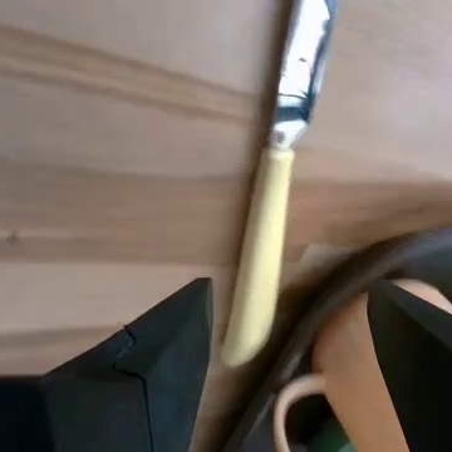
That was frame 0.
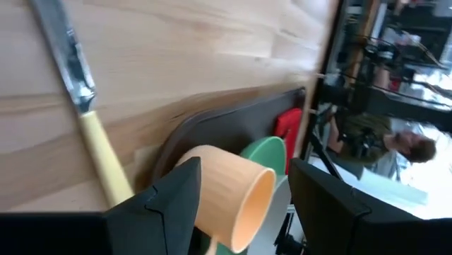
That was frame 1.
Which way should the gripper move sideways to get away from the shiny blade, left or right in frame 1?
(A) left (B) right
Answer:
(B)
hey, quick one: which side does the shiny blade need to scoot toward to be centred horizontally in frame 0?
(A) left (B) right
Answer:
(A)
